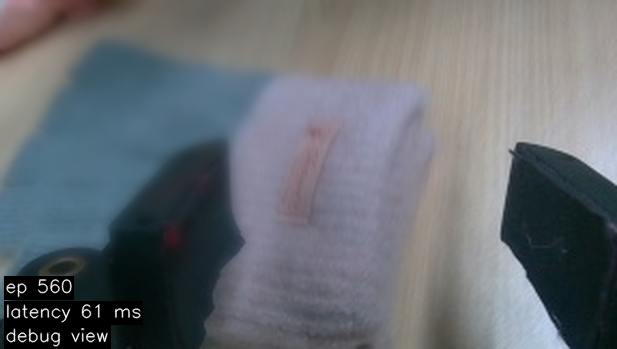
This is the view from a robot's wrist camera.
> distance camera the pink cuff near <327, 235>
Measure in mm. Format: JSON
{"estimate_mm": 116}
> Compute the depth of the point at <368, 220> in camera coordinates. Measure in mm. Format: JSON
{"estimate_mm": 117}
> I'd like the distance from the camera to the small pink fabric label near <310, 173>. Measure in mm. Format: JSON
{"estimate_mm": 131}
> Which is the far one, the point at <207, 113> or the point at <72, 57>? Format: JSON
{"estimate": "point at <72, 57>"}
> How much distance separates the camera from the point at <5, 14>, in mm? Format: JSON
{"estimate_mm": 231}
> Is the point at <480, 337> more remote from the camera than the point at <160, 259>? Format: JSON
{"estimate": true}
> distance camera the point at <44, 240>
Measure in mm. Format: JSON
{"estimate_mm": 168}
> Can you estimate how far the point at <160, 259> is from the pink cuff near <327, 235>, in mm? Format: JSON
{"estimate_mm": 54}
